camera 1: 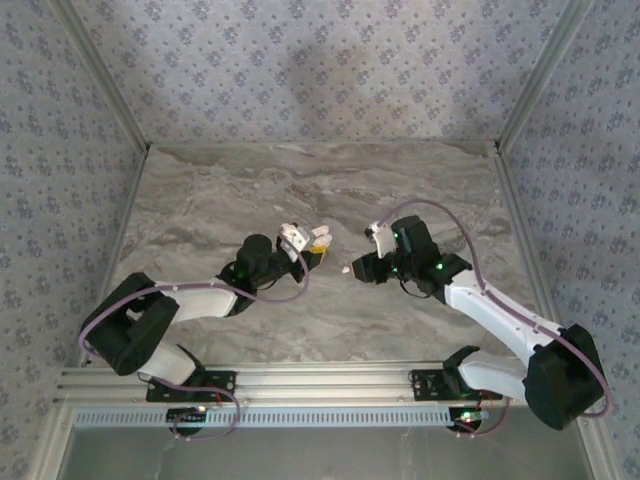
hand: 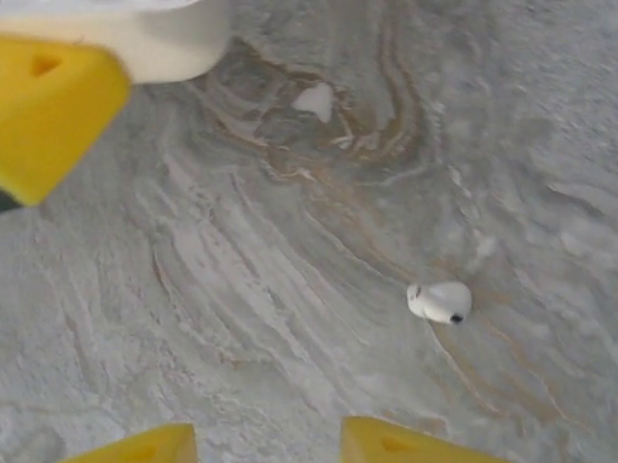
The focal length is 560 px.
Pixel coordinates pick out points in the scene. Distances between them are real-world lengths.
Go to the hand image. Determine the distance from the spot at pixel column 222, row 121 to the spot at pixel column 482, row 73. 0.125 metres
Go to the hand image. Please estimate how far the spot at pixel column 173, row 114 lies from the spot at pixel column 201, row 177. 0.045 metres
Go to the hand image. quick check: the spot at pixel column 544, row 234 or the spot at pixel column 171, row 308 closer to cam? the spot at pixel column 544, row 234
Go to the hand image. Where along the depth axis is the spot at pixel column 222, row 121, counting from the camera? 0.283 metres
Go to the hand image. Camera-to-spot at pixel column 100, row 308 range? 0.275 metres
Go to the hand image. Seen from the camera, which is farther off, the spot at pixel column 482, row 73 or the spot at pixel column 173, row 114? the spot at pixel column 173, row 114
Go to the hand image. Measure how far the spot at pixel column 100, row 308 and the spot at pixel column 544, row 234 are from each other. 0.207 metres
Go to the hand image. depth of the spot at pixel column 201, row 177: 0.277 metres
